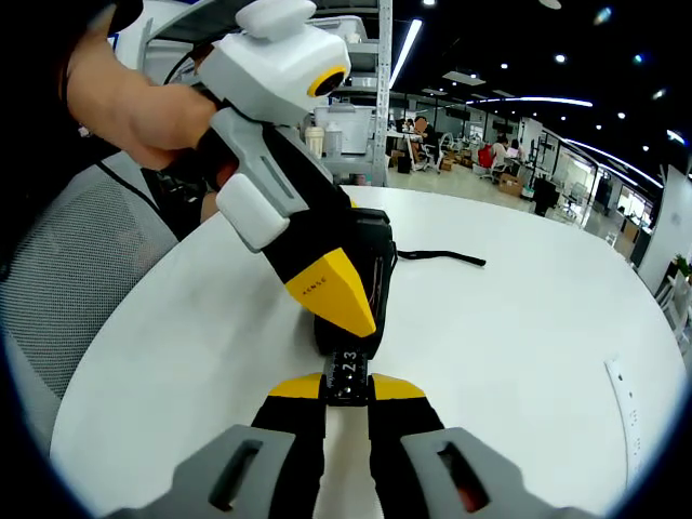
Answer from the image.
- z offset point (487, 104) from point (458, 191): 99.9 centimeters.
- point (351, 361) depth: 12.4 centimeters.
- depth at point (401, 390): 8.2 centimeters.
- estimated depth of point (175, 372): 11.9 centimeters.
